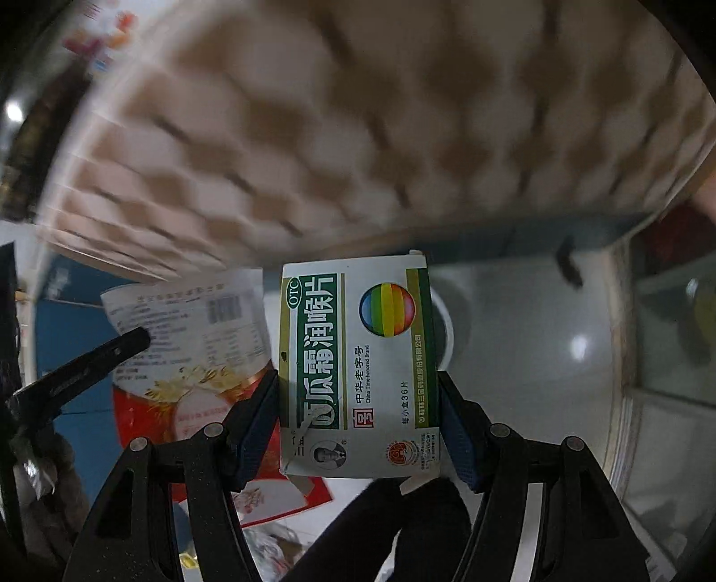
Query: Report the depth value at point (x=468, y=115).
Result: About 13.2 centimetres
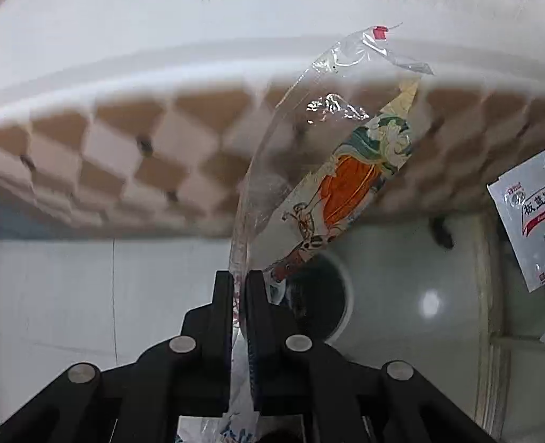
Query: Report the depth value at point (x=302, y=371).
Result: About 7.3 centimetres
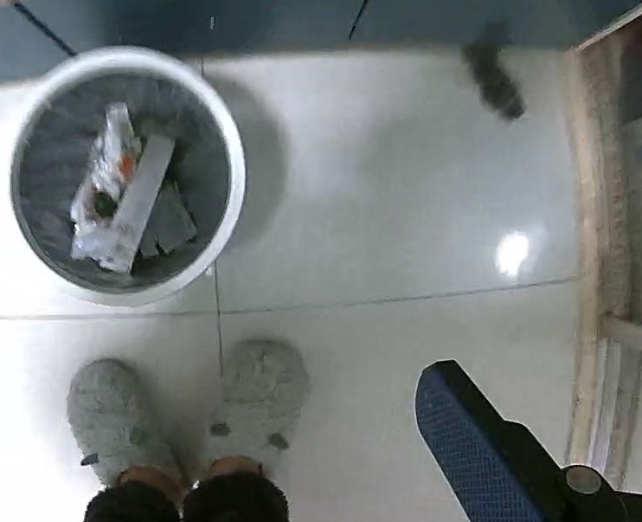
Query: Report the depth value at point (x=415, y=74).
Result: About 74.3 centimetres
